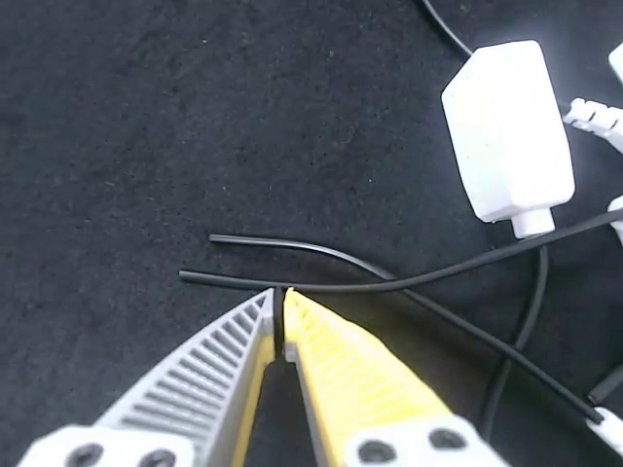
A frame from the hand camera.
Along whichever side is longest, how long is the slim white rectangular plastic block seen at (504, 124)? 0.056 m
